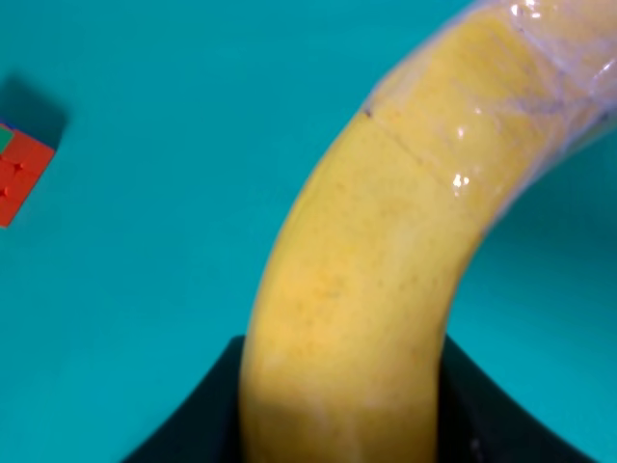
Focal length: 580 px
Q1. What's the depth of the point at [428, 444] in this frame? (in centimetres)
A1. Maybe 8.2cm.

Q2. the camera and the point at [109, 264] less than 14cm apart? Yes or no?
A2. No.

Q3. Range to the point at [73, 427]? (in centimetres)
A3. The point at [73, 427] sits about 31.4cm away.

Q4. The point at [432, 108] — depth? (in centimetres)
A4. About 8.5cm from the camera.

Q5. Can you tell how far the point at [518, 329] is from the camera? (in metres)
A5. Roughly 0.287m.

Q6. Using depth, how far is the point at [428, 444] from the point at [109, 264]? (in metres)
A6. Best guess: 0.278m.

